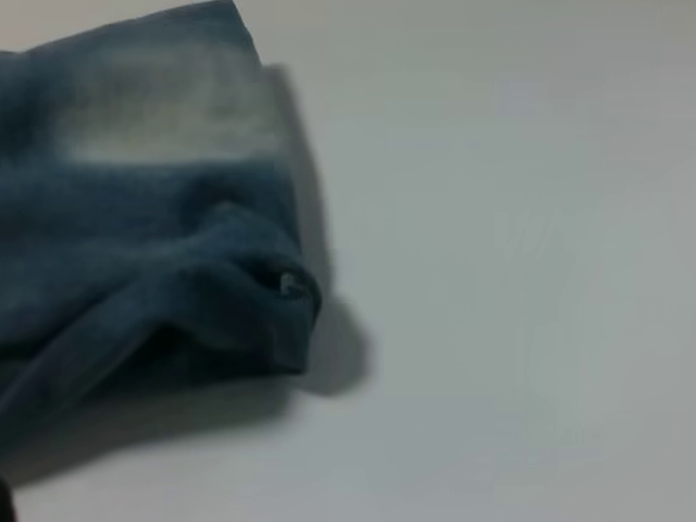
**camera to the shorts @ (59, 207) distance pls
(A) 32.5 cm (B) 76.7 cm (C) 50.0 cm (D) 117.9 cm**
(C) 50.0 cm

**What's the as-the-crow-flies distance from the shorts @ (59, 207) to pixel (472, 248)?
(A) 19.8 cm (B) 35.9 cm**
(A) 19.8 cm

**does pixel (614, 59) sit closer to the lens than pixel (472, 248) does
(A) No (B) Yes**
(A) No

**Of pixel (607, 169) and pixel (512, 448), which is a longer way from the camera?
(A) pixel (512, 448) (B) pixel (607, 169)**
(B) pixel (607, 169)

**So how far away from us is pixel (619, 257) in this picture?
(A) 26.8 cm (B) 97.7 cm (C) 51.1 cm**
(C) 51.1 cm

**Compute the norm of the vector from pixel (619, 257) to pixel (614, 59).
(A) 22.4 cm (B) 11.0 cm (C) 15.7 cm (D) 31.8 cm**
(C) 15.7 cm

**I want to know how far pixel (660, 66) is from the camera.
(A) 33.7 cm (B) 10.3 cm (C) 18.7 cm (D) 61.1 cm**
(D) 61.1 cm

